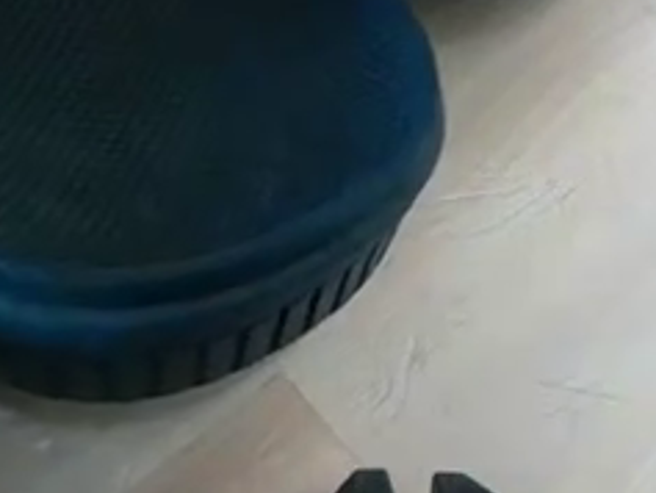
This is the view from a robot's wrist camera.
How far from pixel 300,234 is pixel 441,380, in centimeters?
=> 4.2cm
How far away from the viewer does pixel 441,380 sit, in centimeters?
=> 12.7cm
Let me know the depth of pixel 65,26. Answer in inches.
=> 4.0in
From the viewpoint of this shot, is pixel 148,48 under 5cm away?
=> no
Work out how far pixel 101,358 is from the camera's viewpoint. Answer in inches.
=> 3.6in
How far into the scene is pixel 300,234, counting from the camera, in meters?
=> 0.096m
